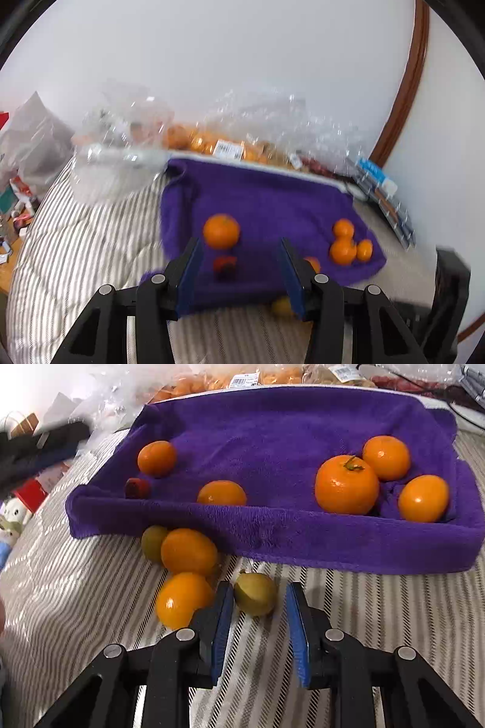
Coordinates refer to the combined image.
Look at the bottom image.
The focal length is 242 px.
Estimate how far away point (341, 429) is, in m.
0.226
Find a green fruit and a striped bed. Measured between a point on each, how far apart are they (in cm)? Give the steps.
Green fruit: at (255, 593), depth ≈ 11.1 cm
Striped bed: at (411, 633), depth ≈ 10.5 cm
Offset in the image plane ≈ 9.0 cm
Depth offset = 11.1 - 10.5 = 0.6 cm
Total distance = √(offset in the image plane² + depth offset²) = √(9.0² + 0.6²) = 9.0 cm
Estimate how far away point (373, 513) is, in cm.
15.0
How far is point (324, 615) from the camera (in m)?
0.089
